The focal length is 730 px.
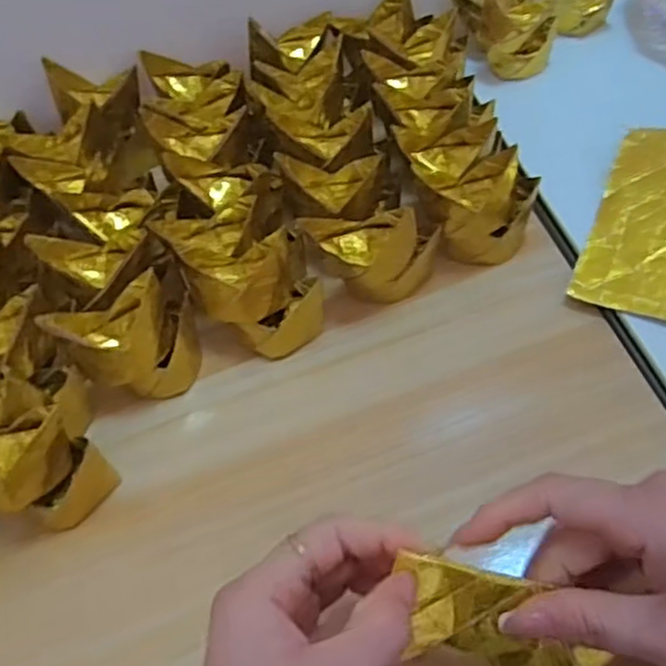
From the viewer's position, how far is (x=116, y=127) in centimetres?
45.3

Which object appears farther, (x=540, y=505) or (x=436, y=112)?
(x=436, y=112)

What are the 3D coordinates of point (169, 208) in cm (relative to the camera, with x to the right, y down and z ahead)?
(-9.2, -7.3, 42.3)

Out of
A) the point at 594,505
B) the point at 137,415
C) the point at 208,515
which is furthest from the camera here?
the point at 137,415

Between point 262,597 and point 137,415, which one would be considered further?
point 137,415

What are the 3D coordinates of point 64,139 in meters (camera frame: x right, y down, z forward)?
(-0.162, -0.119, 0.454)

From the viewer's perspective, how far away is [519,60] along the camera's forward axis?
462 mm

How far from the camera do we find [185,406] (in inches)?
15.17

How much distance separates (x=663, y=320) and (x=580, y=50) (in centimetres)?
23.5

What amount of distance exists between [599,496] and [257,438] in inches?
6.95

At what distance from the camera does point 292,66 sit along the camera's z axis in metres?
0.46

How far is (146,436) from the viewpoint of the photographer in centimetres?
38.1

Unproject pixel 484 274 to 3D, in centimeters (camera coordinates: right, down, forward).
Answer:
(8.7, -3.3, 40.2)

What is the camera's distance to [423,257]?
38.3 centimetres

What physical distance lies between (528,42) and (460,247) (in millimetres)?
171

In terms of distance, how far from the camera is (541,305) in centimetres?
38.5

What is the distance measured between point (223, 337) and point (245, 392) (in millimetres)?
43

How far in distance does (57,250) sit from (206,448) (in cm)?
13.1

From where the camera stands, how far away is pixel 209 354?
0.41 metres

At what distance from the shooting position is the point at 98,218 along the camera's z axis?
416mm

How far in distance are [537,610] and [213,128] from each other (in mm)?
320

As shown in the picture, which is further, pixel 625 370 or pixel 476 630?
pixel 625 370

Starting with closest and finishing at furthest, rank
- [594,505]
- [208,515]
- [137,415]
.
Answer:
[594,505] → [208,515] → [137,415]
